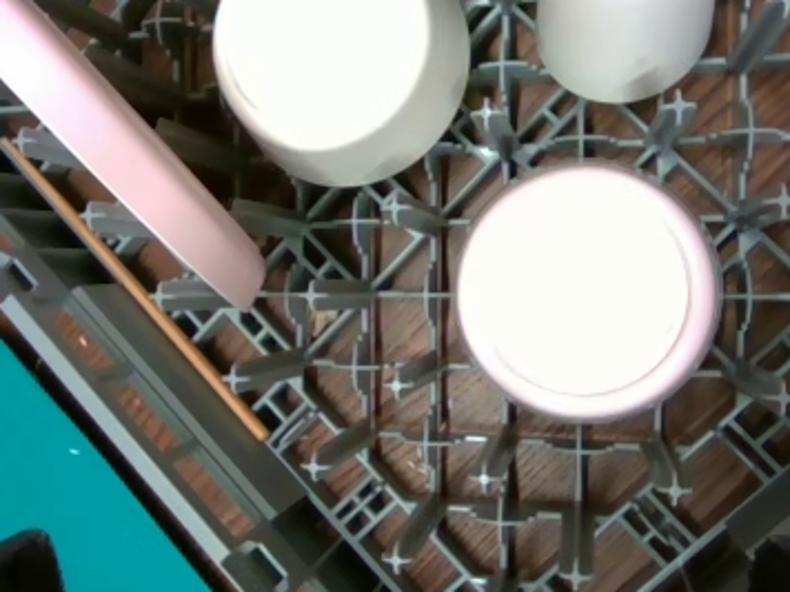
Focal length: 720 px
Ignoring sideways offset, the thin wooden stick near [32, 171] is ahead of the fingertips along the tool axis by 34.9 centimetres.
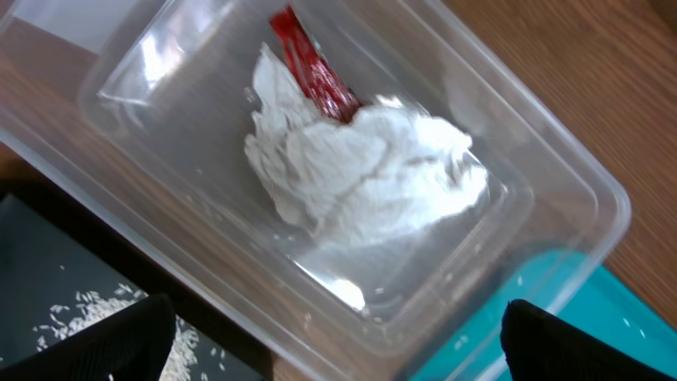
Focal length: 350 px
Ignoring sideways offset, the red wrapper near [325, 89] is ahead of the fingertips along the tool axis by 16.1 centimetres.
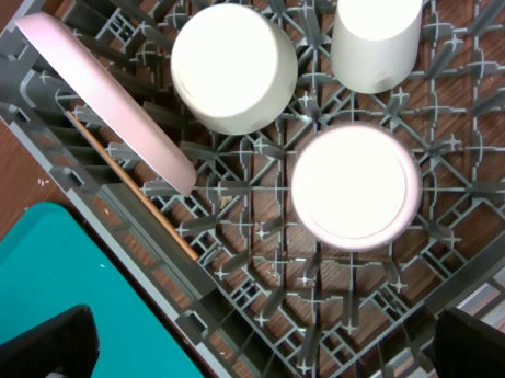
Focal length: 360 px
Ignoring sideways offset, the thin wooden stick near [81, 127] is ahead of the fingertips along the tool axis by 34.9 centimetres.
